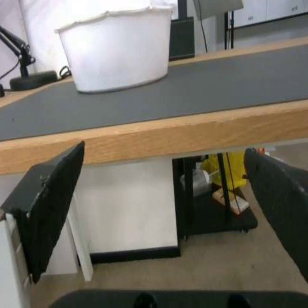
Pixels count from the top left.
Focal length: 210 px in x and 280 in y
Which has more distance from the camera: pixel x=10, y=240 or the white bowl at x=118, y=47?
the white bowl at x=118, y=47
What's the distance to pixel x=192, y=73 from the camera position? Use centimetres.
42.8 centimetres
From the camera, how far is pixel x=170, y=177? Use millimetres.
1026 millimetres
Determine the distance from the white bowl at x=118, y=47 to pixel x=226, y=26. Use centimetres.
249.9 centimetres
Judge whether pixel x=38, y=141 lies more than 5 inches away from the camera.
yes
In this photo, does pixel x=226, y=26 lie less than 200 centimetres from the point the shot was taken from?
no
